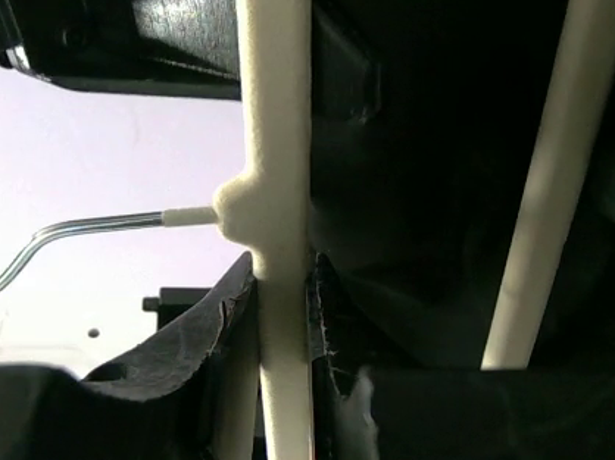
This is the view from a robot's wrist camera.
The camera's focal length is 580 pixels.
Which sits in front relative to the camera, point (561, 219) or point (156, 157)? point (561, 219)
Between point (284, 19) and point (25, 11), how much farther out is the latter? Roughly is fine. 1 inch
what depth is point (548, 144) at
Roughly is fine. 4 inches
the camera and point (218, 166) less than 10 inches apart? no
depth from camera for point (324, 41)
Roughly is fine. 4 inches
